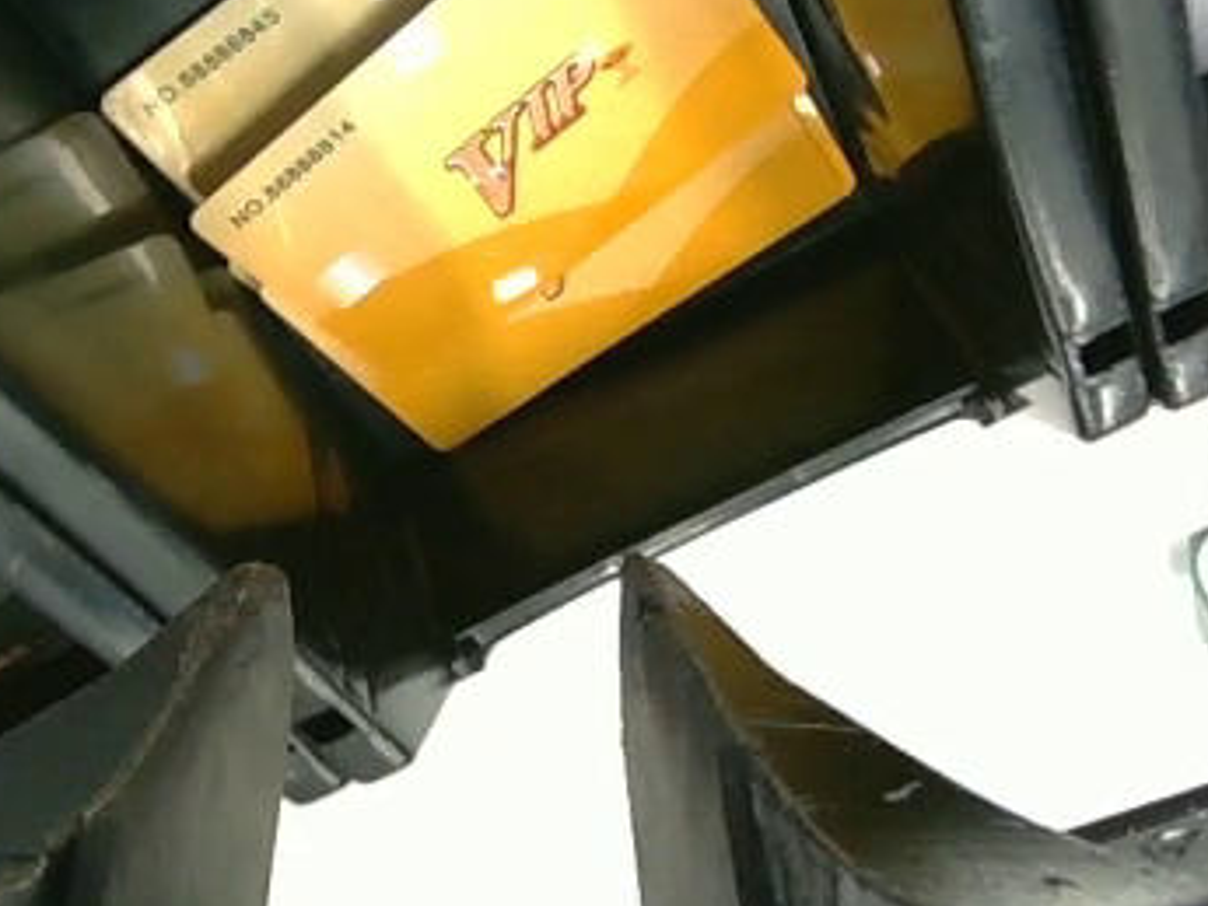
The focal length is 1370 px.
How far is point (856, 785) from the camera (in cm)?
8.6
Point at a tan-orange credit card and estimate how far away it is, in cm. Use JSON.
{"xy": [589, 131], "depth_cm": 21.3}
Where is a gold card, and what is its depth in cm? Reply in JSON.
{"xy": [232, 78], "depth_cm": 20.2}
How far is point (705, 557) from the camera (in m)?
0.301
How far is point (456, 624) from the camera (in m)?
0.236
